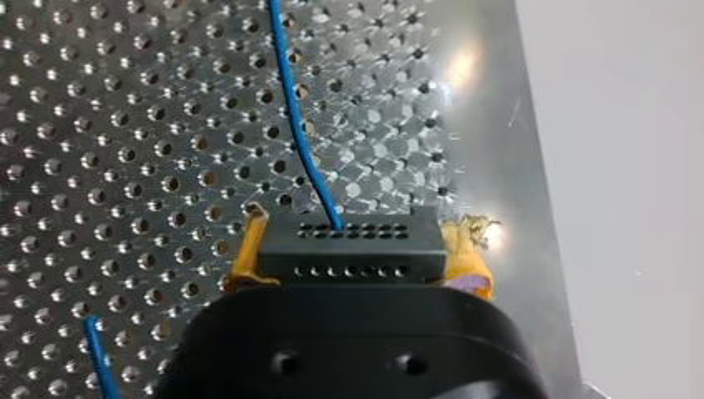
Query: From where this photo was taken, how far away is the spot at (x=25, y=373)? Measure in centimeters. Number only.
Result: 27.3
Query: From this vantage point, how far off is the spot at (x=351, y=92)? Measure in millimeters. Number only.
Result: 285
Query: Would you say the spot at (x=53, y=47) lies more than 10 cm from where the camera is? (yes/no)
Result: yes
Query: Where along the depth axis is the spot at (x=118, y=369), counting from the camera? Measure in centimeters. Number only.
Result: 27.6
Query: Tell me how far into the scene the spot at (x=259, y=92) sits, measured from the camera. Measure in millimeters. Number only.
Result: 282
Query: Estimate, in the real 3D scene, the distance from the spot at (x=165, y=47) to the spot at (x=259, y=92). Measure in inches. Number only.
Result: 2.2
